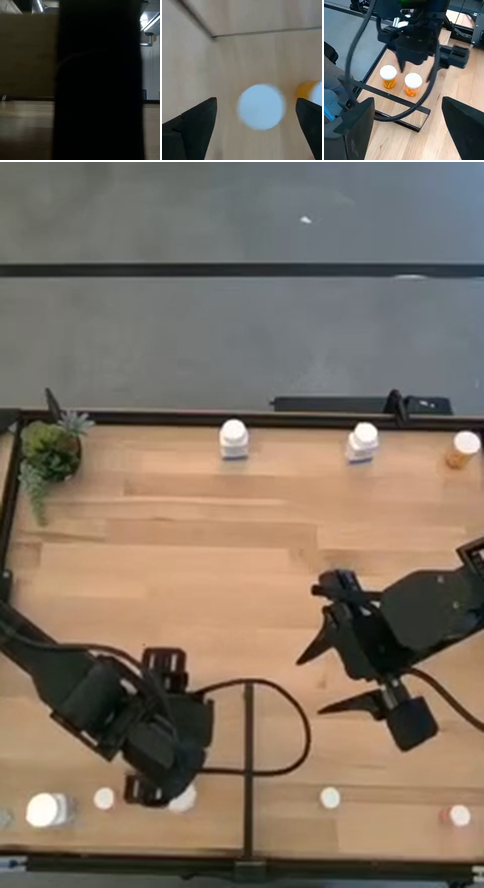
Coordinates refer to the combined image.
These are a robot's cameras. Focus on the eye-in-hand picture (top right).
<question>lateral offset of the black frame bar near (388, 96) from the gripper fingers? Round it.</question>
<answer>Left: 3 cm.</answer>
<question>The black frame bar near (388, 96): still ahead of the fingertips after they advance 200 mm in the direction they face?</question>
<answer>No.</answer>
